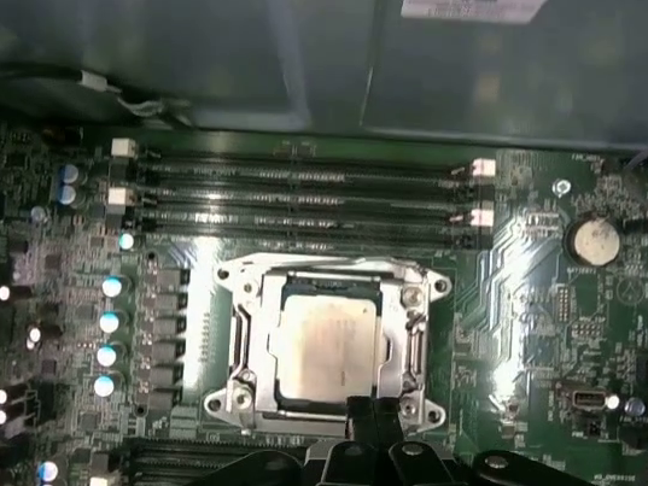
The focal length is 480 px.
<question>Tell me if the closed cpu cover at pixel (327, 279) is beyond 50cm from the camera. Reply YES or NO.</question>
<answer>NO</answer>
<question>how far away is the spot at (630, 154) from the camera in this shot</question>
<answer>Roughly 20.4cm.</answer>
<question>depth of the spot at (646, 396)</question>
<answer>It's about 20.3cm away.</answer>
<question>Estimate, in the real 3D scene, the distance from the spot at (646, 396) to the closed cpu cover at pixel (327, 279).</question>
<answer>About 14.8cm apart.</answer>
